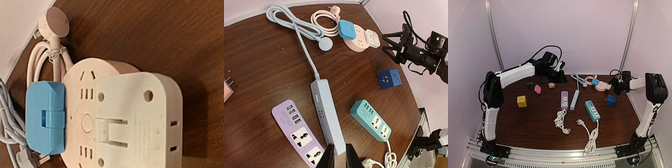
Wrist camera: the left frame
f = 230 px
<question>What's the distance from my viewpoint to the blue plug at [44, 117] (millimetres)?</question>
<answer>approximately 193 millimetres</answer>
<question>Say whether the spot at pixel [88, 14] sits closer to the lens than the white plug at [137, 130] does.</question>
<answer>no</answer>
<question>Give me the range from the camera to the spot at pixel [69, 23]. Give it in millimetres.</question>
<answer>approximately 255 millimetres</answer>
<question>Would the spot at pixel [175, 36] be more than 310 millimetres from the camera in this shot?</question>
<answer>no</answer>
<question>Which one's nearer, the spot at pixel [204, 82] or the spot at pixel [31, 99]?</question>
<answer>the spot at pixel [204, 82]</answer>
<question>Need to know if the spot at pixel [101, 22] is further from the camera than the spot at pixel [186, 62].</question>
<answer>yes</answer>
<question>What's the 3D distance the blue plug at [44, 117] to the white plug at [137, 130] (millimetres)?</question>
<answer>approximately 107 millimetres</answer>
